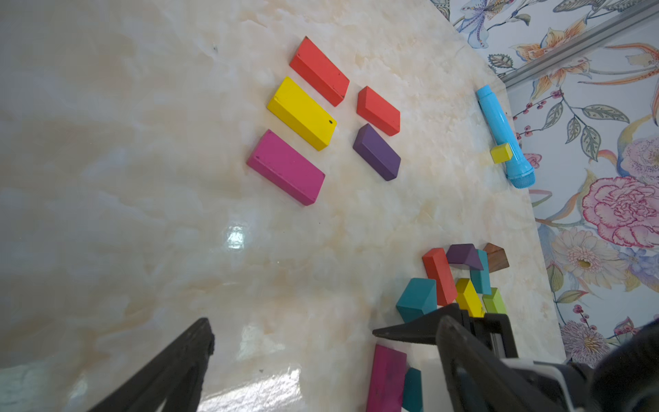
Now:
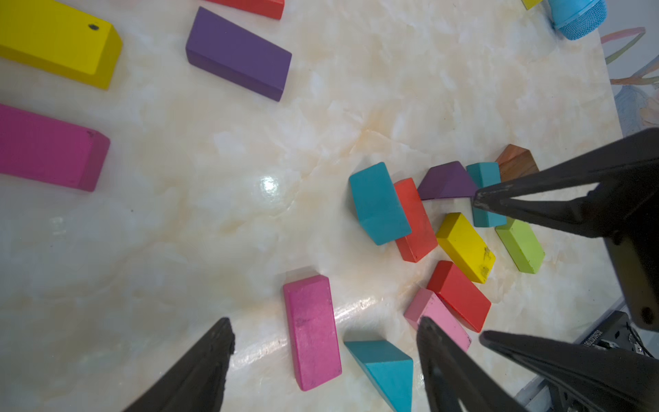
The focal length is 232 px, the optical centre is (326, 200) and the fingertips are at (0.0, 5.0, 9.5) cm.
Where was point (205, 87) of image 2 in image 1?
[356, 162]
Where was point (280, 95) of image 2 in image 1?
[391, 179]
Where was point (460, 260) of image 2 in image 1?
[468, 311]
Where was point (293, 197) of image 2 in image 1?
[388, 241]
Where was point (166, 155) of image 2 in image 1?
[337, 195]
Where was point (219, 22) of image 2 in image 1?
[375, 133]
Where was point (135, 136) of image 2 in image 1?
[326, 180]
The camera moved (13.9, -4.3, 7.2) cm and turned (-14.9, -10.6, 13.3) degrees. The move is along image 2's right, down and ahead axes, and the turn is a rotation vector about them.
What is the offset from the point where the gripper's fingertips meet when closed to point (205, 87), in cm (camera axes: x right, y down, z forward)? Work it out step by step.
Match in image 1: (356, 162)
Lens distortion: small
With the camera's turn undone = (356, 162) rotated by (14.9, 10.6, -13.3) degrees = (387, 81)
Shift in x = 387 - 205 = 182 px
Pixels from centre = 387 - 326 = 61 px
Depth = (focal length * move right - pixels from centre * move ahead) / shift = (232 * 13.9 - 61 * 7.2) / 182 = (3224.8 - 439.2) / 182 = 2785.6 / 182 = 15.3 cm
Right of the camera: about -8.0 cm
Down from the camera: about -7.0 cm
Offset = (right, down, depth) - fingertips = (-8.0, -7.0, 15.3) - (0.0, 5.0, 9.5) = (-8.0, -12.0, 5.8) cm
If I closed now, would that point be between the fingertips? no
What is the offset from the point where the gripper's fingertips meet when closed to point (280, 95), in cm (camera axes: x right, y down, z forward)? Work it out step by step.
Match in image 1: (391, 179)
Lens distortion: small
With the camera's turn undone = (391, 179) rotated by (14.9, 10.6, -13.3) degrees = (432, 89)
Shift in x = 432 - 280 = 152 px
Pixels from centre = 432 - 326 = 106 px
Depth = (focal length * move right - pixels from centre * move ahead) / shift = (232 * 13.9 - 106 * 7.2) / 152 = (3224.8 - 763.2) / 152 = 2461.6 / 152 = 16.2 cm
Right of the camera: about -3.2 cm
Down from the camera: about -6.9 cm
Offset = (right, down, depth) - fingertips = (-3.2, -6.9, 16.2) - (0.0, 5.0, 9.5) = (-3.2, -11.9, 6.7) cm
If I closed now, would that point be between the fingertips? no
